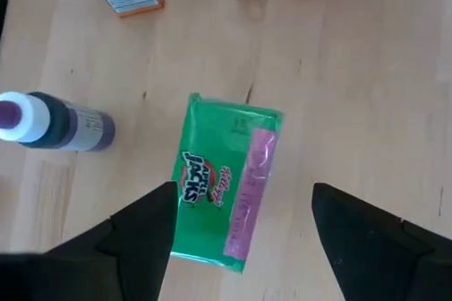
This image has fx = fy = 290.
If a printed copy of the photo were rotated by 180 degrees once, where would the white cap @ (x=29, y=130) be, left or right?

right

For a grab at the centre of this view, which way would the grab be too far relative to the box @ (x=137, y=3), right or left?

right

Which side edge of the frame is the white cap @ (x=29, y=130) closest to: right or left?

left

Drag the box @ (x=137, y=3) horizontally toward the nearest side edge of the frame. Which of its sides is at the back, right or left?

right

